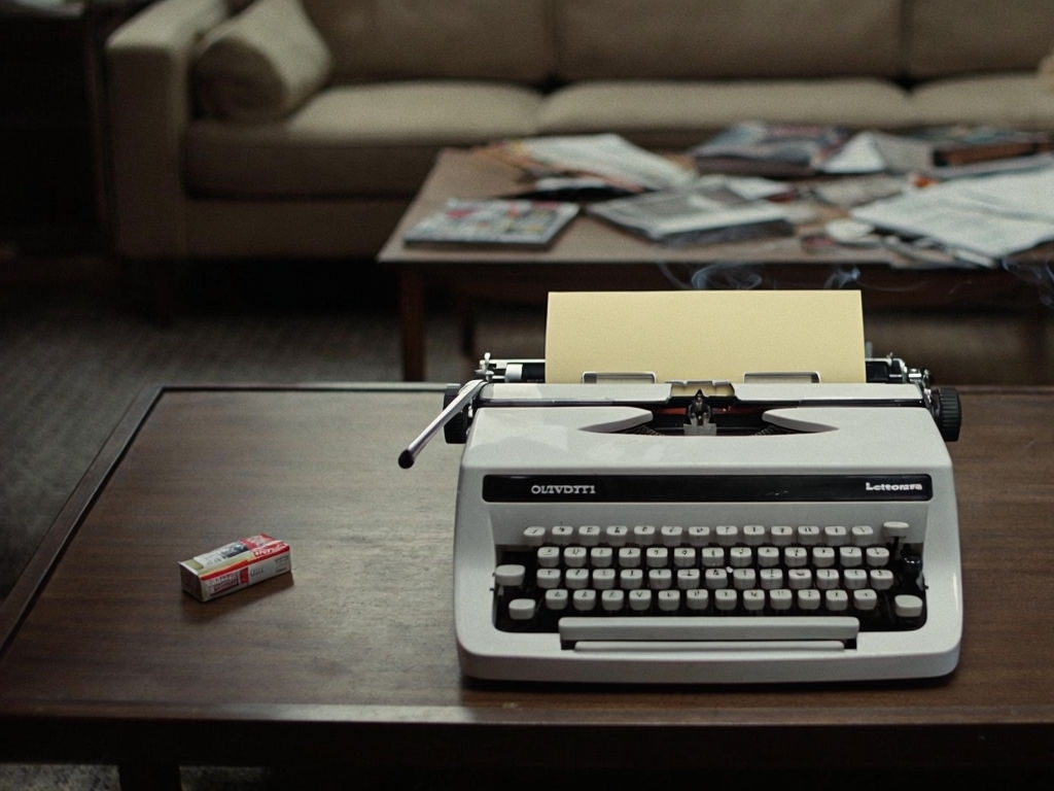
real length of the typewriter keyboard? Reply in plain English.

Lengthwise, the typewriter keyboard comes in at around 28cm.

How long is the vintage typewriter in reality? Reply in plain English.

Lengthwise, the vintage typewriter comes in at around 37cm.

